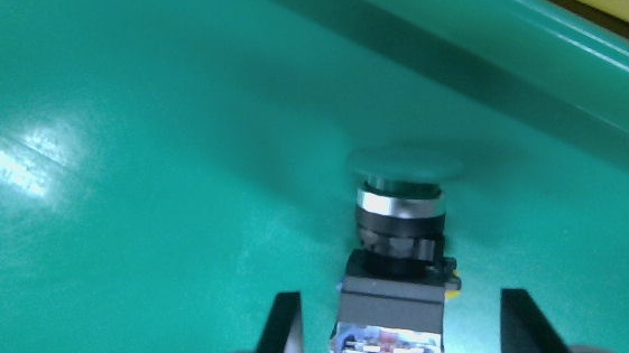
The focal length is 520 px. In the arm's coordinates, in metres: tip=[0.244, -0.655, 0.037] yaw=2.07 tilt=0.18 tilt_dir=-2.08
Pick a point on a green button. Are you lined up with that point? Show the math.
Green button: at (398, 208)
Going straight down, the gripper lands at: (399, 310)
Gap right in the picture ≈ 0.001 m
Gap up in the picture ≈ 0.033 m
Picture right, in the arm's axes = (cos(yaw), sin(yaw)) = (cos(2.07), sin(2.07)) = (-0.479, 0.878)
Picture up, in the arm's axes = (-sin(yaw), cos(yaw)) = (-0.878, -0.479)
Move = gap right × picture right + gap up × picture up = 0.001 × (-0.479, 0.878) + 0.033 × (-0.878, -0.479) = (-0.029, -0.015) m
New position = tip + move = (0.244, -0.655) + (-0.029, -0.015) = (0.215, -0.670) m
Length of the move = √((-0.029)² + (-0.015)²) = 0.033 m
Lined up (within 0.02 m)? 0.033 ≥ 0.02, so no
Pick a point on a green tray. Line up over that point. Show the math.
Green tray: at (135, 84)
Going straight down, the gripper lands at: (399, 310)
Gap right in the picture ≈ -0.100 m
Gap up in the picture ≈ 0.078 m
Picture right, in the arm's axes = (cos(yaw), sin(yaw)) = (cos(2.07), sin(2.07)) = (-0.479, 0.878)
Picture up, in the arm's axes = (-sin(yaw), cos(yaw)) = (-0.878, -0.479)
Move = gap right × picture right + gap up × picture up = -0.100 × (-0.479, 0.878) + 0.078 × (-0.878, -0.479) = (-0.021, -0.125) m
New position = tip + move = (0.244, -0.655) + (-0.021, -0.125) = (0.223, -0.780) m
Length of the move = √((-0.021)² + (-0.125)²) = 0.127 m
Lined up before the move (within 0.02 m)? 0.127 ≥ 0.02, so no
